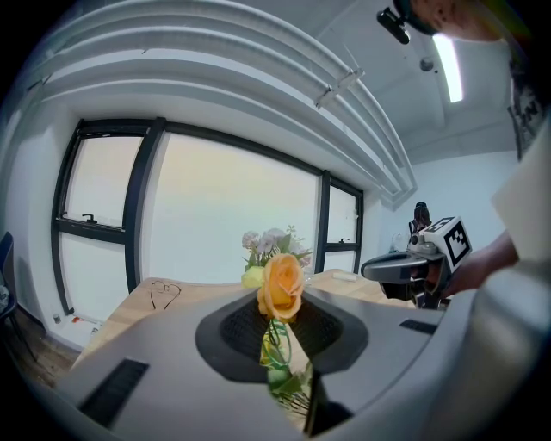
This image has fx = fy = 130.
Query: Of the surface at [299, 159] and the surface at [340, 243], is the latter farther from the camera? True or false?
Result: True.
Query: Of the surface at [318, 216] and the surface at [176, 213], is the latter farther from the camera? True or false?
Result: False.
